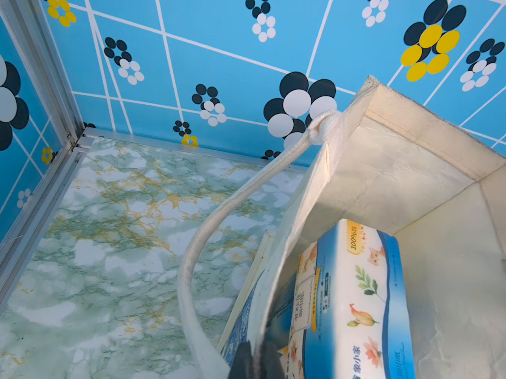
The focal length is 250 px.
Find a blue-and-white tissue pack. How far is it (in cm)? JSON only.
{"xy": [351, 370], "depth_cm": 17.3}
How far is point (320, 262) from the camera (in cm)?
23.8
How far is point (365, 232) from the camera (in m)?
0.235
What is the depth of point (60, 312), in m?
0.337
